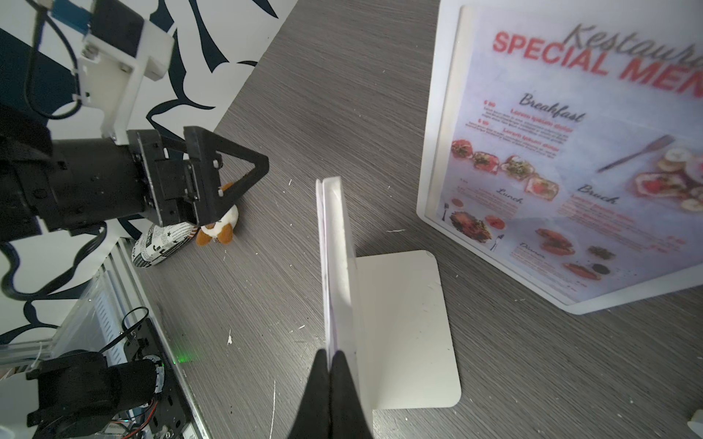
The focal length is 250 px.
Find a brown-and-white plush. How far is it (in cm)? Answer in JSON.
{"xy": [220, 231], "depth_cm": 39.1}
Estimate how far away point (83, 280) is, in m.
0.552
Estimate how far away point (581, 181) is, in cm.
13.2
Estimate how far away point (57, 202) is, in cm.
15.6
